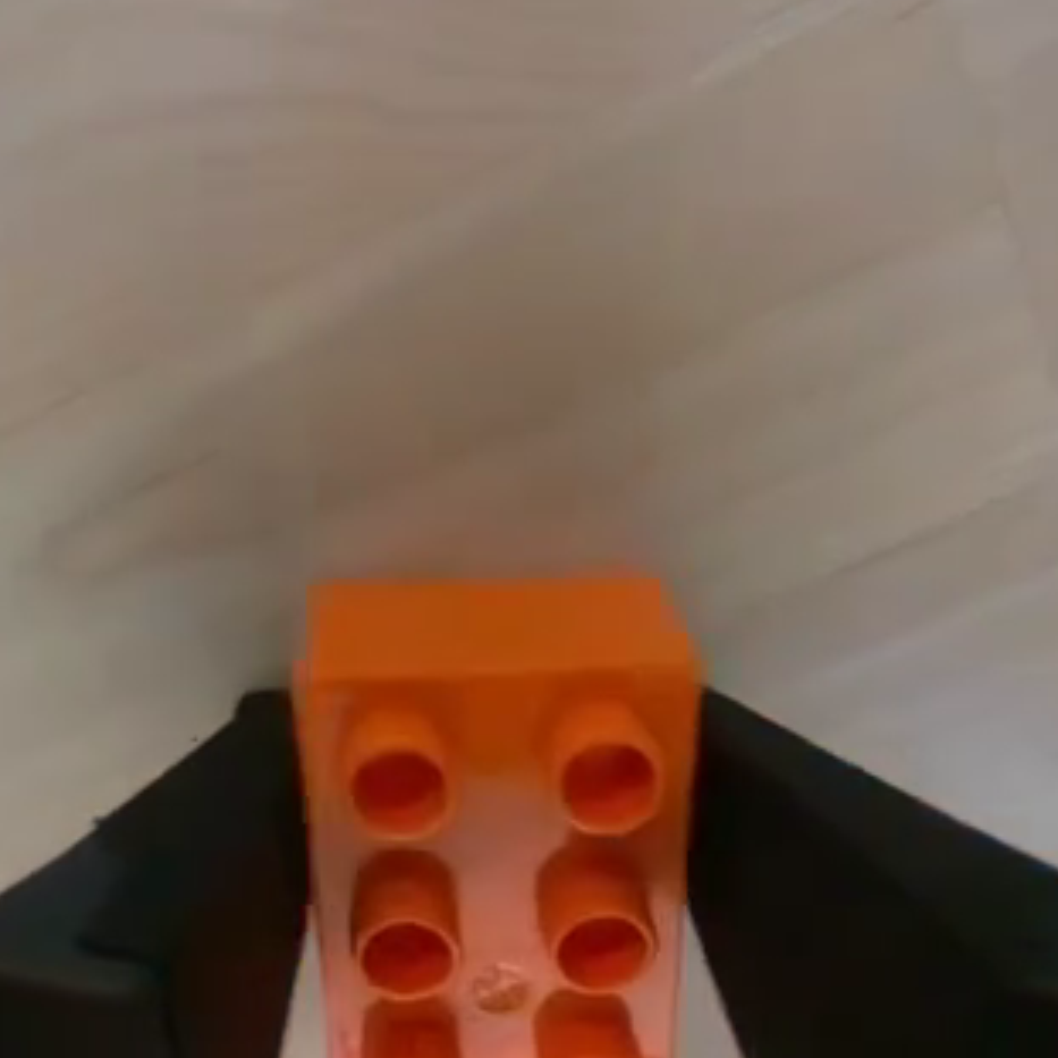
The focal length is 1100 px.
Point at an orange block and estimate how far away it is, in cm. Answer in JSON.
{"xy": [501, 695], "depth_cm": 8.7}
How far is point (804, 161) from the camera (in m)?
0.09
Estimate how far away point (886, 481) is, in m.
0.10
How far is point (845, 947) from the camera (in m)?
0.07
